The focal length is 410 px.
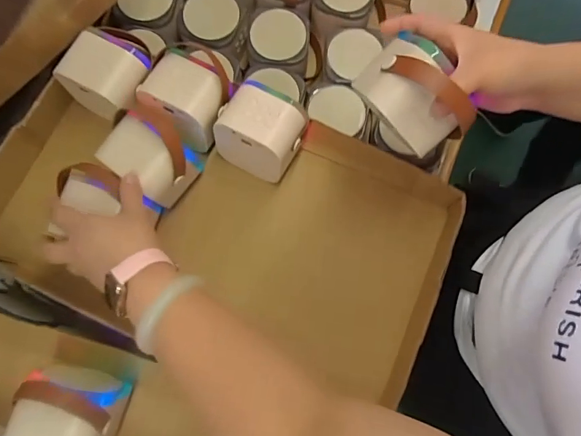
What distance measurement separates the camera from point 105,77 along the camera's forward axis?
46.5 cm

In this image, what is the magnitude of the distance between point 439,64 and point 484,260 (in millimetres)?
218

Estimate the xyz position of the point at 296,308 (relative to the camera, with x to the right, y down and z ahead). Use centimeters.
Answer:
(0.7, 10.8, 48.8)

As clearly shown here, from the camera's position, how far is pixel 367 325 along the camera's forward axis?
47.9cm

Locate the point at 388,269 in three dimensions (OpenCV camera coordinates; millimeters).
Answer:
(121, 64, 505)

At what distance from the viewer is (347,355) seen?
18.15 inches

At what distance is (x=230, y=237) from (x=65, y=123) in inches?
11.21

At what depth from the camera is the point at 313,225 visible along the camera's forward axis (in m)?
0.525

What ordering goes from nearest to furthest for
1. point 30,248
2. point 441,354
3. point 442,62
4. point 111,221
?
point 442,62 < point 111,221 < point 30,248 < point 441,354

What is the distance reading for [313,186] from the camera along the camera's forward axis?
532 mm

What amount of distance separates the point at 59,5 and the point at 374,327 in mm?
493

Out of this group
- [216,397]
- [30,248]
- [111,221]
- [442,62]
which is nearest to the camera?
[216,397]

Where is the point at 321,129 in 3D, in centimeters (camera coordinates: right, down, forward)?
(3.9, -10.9, 51.4)

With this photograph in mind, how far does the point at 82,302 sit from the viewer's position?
0.527 m

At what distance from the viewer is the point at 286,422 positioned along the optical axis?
0.283 metres

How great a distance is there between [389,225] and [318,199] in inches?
3.78

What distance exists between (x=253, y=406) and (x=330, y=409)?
55 millimetres

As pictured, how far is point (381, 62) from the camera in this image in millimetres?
376

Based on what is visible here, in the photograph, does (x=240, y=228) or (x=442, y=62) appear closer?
(x=442, y=62)

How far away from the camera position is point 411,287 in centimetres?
49.4

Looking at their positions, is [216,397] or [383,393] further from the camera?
[383,393]

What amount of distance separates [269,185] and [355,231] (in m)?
0.125
